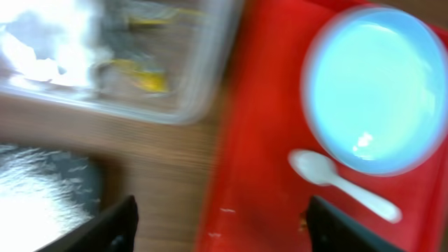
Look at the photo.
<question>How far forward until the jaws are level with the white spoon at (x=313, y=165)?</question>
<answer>Still 14.2 centimetres.</answer>
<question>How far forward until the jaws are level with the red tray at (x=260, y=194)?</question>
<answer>Still 12.6 centimetres.</answer>
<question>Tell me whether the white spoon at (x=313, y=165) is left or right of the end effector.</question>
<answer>Right!</answer>
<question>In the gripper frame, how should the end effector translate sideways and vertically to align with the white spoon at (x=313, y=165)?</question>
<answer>Move the gripper 10.2 centimetres right and 8.1 centimetres down.</answer>
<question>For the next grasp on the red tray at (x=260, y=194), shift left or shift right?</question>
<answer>The red tray at (x=260, y=194)? right.</answer>
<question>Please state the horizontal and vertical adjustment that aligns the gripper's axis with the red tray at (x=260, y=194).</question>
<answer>To line the gripper up with the red tray at (x=260, y=194) in its own frame, it should move 4.2 centimetres right and 11.0 centimetres down.</answer>
